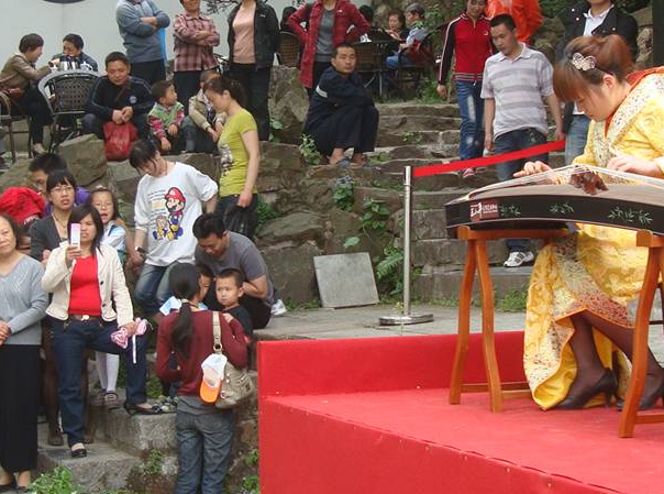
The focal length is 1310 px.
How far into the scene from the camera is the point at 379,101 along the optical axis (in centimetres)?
1600

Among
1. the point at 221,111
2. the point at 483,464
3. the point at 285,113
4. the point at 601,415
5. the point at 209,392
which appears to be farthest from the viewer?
the point at 285,113

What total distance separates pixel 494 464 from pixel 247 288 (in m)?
5.04

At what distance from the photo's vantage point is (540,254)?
4474mm

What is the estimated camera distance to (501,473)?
337cm

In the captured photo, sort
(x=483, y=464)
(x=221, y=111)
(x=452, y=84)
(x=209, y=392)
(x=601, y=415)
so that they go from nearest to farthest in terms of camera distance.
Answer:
(x=483, y=464) < (x=601, y=415) < (x=209, y=392) < (x=221, y=111) < (x=452, y=84)

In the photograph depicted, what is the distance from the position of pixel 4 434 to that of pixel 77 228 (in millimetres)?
1286

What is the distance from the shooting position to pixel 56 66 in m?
12.3

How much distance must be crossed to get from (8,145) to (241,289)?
612 cm

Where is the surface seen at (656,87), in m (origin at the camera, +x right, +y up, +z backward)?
(1.04, 0.51, -4.18)

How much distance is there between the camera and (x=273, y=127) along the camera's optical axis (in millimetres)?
12914

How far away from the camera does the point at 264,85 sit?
11.8 metres

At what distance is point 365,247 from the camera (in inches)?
439

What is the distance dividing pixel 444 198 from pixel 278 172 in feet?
4.86

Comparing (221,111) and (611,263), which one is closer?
(611,263)

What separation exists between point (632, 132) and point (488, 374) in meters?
0.93

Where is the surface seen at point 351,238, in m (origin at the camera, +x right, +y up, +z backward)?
(0.16, 0.07, -11.14)

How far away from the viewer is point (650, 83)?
4.18 m

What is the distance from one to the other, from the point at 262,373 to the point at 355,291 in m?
5.67

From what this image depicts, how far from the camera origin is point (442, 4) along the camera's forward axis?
58.5ft

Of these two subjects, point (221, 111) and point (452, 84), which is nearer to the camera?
point (221, 111)

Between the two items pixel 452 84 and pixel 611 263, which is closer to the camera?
pixel 611 263

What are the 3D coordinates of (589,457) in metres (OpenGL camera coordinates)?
(0.67, -0.54, -3.37)
